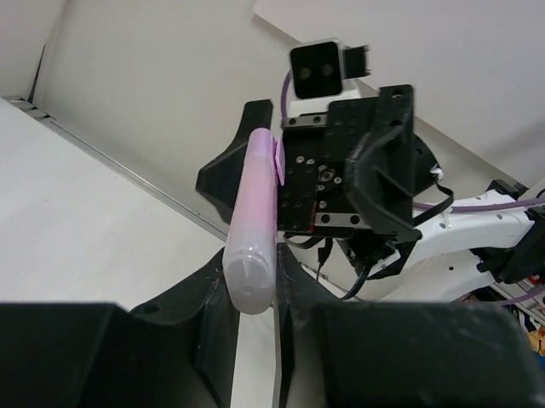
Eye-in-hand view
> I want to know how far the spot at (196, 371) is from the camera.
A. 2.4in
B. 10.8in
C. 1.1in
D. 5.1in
A. 2.4in
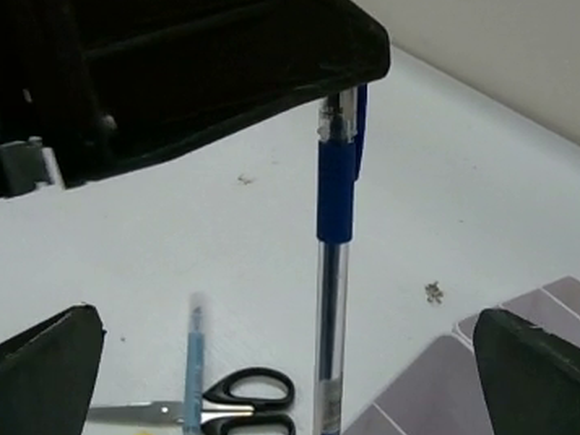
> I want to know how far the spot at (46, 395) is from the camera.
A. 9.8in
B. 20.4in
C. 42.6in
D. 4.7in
D. 4.7in
